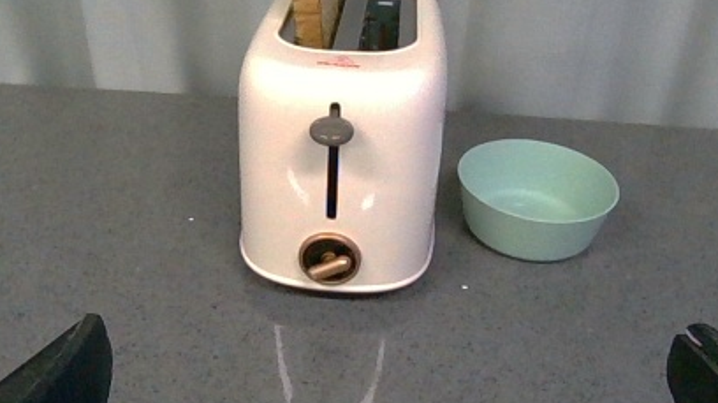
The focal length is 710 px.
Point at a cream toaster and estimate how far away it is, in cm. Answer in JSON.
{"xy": [344, 120], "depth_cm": 38.4}
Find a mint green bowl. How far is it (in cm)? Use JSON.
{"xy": [539, 199], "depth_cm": 58.6}
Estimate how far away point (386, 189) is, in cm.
41.6
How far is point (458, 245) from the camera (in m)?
0.537
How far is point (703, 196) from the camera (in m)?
0.612
